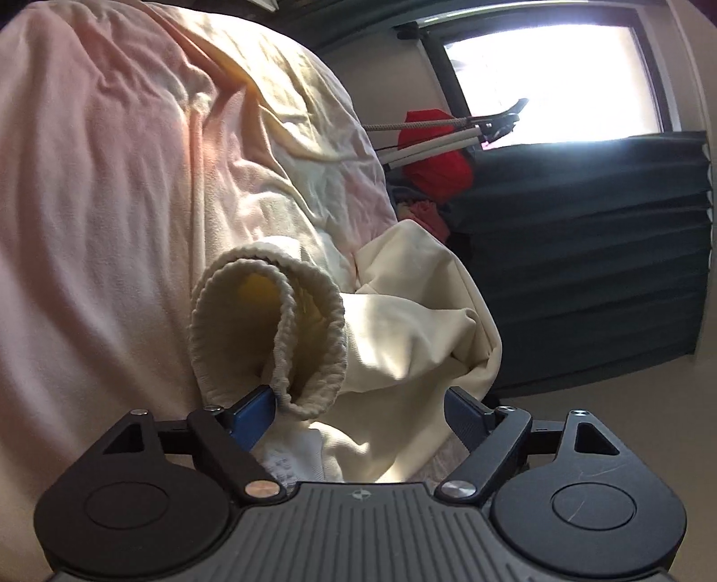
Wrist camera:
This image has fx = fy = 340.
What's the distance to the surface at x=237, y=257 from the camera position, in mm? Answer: 154 mm
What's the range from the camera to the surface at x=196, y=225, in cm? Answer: 20.9 cm
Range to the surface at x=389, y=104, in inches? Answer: 56.5 in
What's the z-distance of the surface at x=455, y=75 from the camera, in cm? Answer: 132.7 cm
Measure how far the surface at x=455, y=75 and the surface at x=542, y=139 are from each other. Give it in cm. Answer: 55.0 cm
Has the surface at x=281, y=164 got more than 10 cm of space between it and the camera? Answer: yes
